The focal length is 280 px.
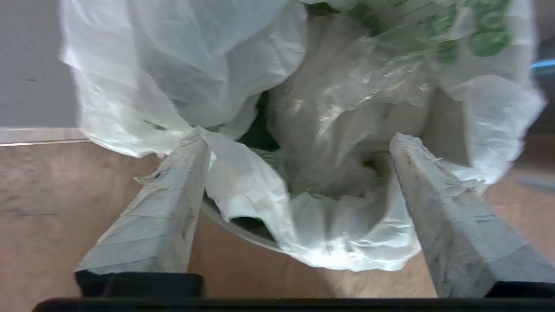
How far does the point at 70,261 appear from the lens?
21.05 inches

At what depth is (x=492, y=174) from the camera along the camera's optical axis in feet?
0.433

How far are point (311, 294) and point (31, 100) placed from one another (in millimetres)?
501

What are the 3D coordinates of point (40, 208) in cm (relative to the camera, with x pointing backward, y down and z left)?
(-52.8, 9.8, 45.5)

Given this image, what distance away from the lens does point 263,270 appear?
49.6 cm

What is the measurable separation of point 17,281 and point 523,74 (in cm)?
81.4

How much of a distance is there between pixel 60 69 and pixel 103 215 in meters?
0.273

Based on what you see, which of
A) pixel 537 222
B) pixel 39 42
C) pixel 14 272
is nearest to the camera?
pixel 39 42

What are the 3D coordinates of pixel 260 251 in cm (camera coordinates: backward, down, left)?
(-49.4, 16.8, 3.1)

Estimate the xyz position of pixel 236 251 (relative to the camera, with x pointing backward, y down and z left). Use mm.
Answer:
(-498, 170, 75)

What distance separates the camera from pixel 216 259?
0.503 meters

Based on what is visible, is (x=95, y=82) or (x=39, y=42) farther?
(x=39, y=42)

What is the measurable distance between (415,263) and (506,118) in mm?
426

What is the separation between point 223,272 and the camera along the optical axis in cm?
50.4

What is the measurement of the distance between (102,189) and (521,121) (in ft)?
1.931

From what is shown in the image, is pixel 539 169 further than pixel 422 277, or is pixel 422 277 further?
pixel 422 277

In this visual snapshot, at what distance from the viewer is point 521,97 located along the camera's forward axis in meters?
0.124

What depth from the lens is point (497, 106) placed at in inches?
4.98

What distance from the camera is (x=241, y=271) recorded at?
1.639ft

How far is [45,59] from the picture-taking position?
34.8 cm

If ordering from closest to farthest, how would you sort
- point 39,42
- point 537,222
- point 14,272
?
point 39,42 < point 537,222 < point 14,272

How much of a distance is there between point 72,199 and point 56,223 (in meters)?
0.061

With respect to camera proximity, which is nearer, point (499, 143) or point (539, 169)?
point (499, 143)
